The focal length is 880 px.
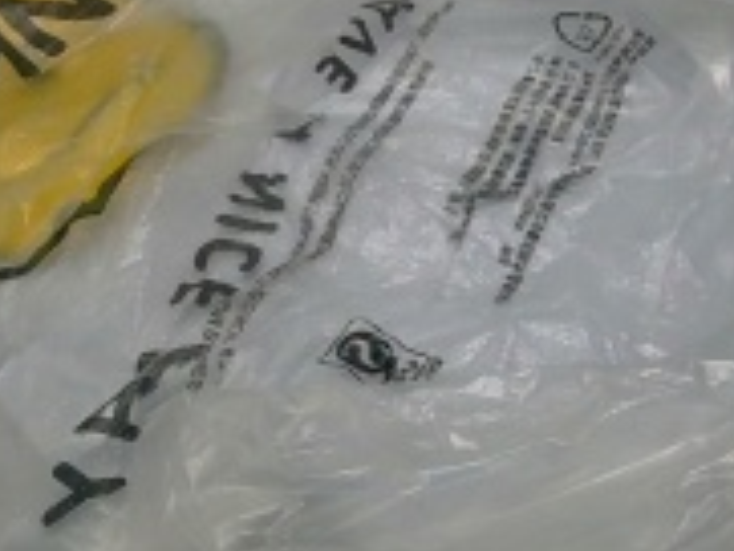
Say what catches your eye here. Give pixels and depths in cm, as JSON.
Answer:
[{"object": "bag", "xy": [444, 212], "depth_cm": 21.4}]

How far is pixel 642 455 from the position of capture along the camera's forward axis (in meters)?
0.13

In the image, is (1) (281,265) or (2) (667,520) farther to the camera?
(1) (281,265)

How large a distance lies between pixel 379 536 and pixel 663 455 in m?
0.04

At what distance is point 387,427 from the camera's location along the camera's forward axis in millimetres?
137

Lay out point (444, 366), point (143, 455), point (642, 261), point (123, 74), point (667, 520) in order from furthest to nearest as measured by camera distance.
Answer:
point (123, 74)
point (642, 261)
point (444, 366)
point (143, 455)
point (667, 520)

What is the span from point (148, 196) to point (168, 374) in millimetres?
54

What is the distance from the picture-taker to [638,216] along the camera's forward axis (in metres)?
0.22

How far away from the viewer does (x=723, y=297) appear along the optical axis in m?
0.20

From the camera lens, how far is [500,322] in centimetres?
19.2

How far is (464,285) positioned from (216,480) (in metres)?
0.08

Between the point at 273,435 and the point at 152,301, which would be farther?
the point at 152,301

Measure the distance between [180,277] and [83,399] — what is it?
0.04 meters

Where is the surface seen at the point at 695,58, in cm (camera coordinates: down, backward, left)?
(-6.0, -24.9, -9.0)

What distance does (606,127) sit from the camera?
23.6 centimetres

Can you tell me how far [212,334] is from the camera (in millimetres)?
180

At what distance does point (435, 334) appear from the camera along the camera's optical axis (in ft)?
0.61

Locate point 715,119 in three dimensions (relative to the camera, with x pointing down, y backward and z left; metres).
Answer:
(-0.041, -0.236, -0.090)
